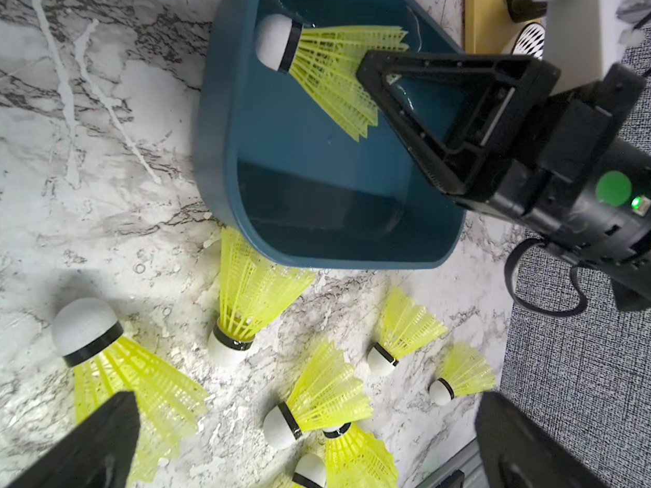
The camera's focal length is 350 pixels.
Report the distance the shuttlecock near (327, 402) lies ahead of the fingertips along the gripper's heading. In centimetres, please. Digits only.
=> 10.6
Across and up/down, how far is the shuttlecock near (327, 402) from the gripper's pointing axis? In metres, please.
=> 0.020 to the right and 0.144 down
